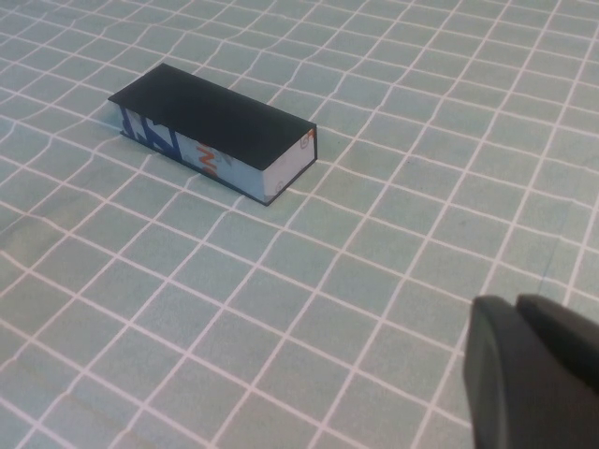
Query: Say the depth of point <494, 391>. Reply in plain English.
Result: The range from the camera to point <494, 391> is 10.3 cm.
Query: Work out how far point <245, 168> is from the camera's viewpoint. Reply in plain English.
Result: Point <245, 168> appears at a camera distance of 44.5 cm.
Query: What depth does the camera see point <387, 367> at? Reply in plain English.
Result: The distance from the camera to point <387, 367> comes out to 35.1 cm.
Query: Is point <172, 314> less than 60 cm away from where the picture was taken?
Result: yes
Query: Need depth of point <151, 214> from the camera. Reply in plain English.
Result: Point <151, 214> lies at roughly 46.4 cm from the camera.
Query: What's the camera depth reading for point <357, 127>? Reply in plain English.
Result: Point <357, 127> lies at roughly 52.7 cm from the camera.
